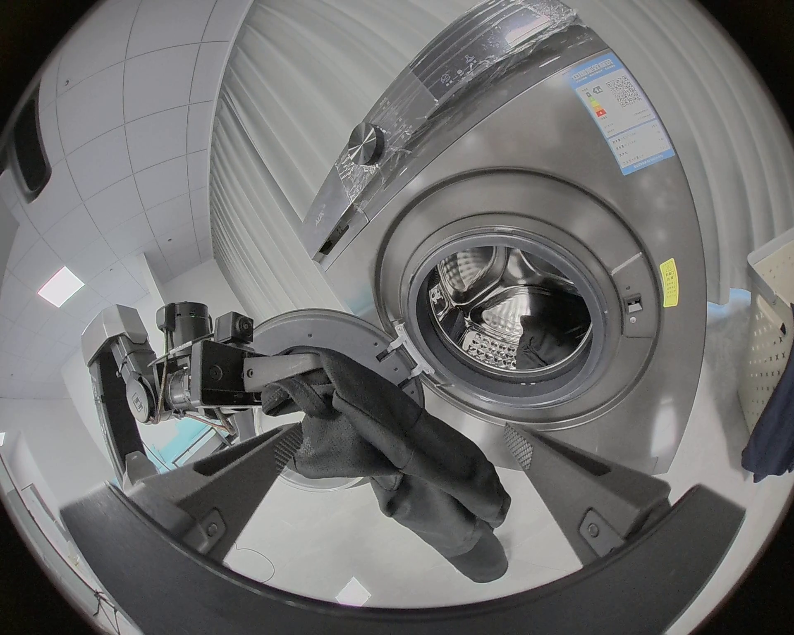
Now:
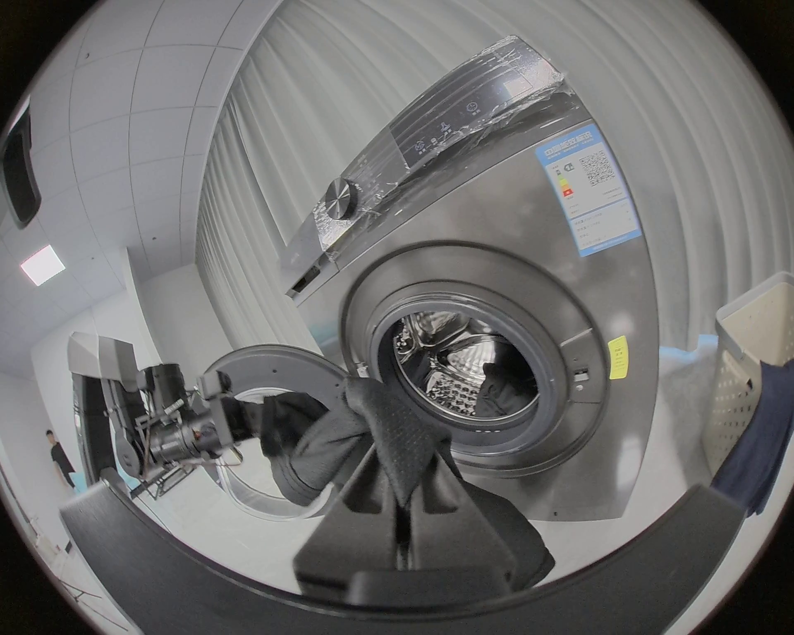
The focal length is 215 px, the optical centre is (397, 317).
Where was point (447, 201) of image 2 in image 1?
[481, 128]
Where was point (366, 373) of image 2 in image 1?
[404, 330]
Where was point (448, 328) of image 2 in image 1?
[479, 285]
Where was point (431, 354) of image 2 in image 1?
[465, 313]
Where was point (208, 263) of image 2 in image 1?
[227, 256]
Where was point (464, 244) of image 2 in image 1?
[503, 170]
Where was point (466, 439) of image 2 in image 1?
[512, 392]
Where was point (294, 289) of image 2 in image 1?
[322, 252]
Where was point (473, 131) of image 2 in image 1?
[500, 59]
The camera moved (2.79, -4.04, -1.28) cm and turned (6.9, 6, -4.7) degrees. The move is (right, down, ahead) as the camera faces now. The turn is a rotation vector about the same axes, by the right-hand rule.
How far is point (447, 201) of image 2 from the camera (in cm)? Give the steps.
Match in image 1: (481, 128)
Lens distortion: too large to triangulate
Depth ~ 20.9 cm
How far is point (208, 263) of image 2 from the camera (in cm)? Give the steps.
Match in image 1: (227, 256)
Lens distortion: too large to triangulate
Depth ~ 254.2 cm
